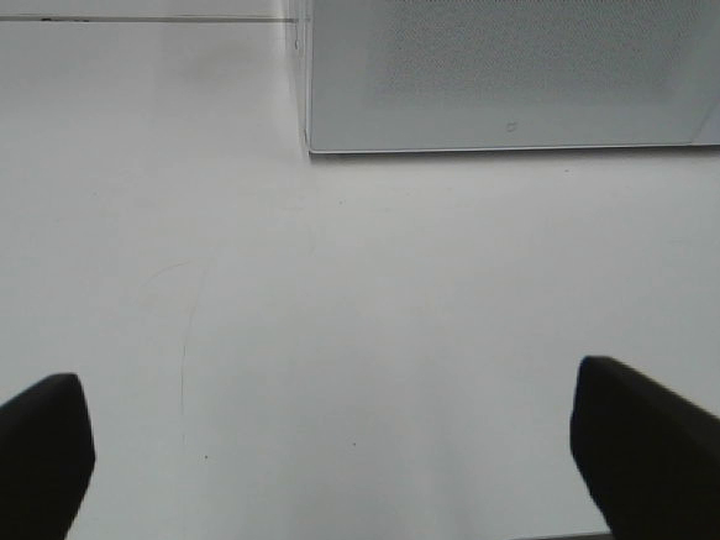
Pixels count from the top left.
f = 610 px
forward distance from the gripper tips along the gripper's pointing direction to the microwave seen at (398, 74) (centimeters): 40.5
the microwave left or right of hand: right
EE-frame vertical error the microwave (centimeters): up 4.5
